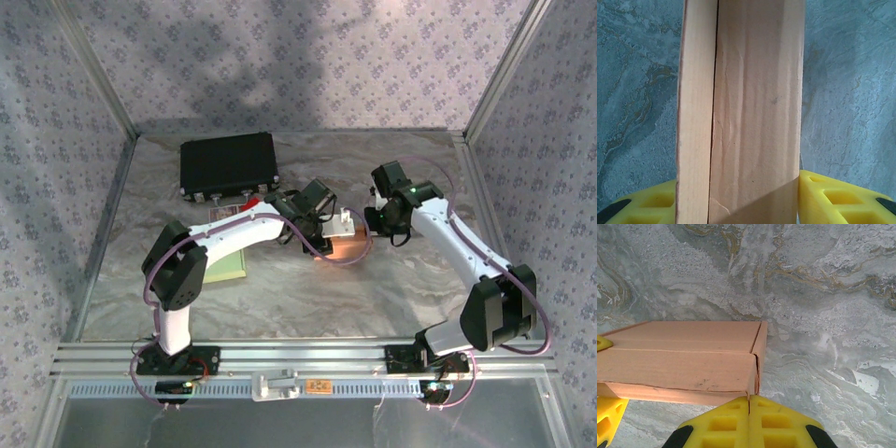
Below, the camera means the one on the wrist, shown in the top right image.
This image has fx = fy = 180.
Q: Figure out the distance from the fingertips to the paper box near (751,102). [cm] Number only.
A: 4.3
